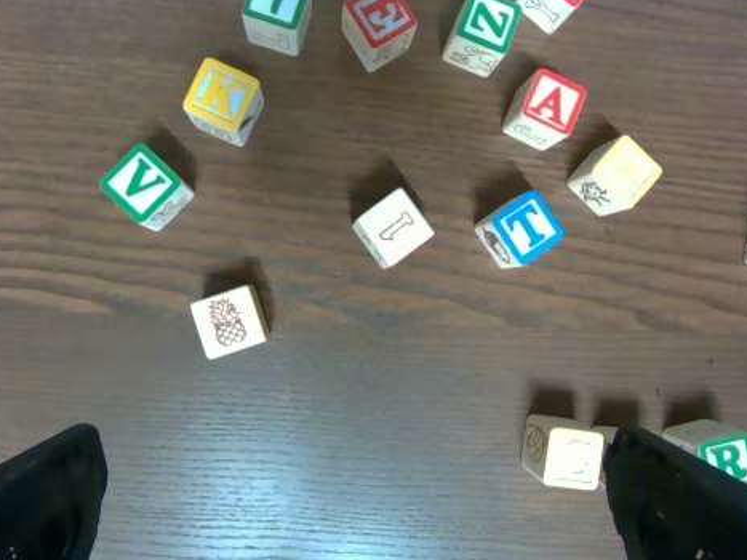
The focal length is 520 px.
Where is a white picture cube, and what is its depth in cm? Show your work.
Pixel: (391, 226)
Endpoints: (368, 247), (418, 210)
Size in the image = sqrt((418 - 368)**2 + (247 - 210)**2) = 62 px
Actual size ~ 3.2 cm
Depth = focal length * actual size / size in the image = 520 * 3.2 / 62 = 26.8 cm
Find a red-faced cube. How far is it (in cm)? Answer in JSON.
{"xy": [541, 119], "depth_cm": 27.7}
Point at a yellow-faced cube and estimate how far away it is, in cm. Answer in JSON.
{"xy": [615, 176], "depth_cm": 27.8}
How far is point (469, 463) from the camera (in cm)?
29.7
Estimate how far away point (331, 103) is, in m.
0.30
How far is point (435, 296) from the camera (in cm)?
29.9
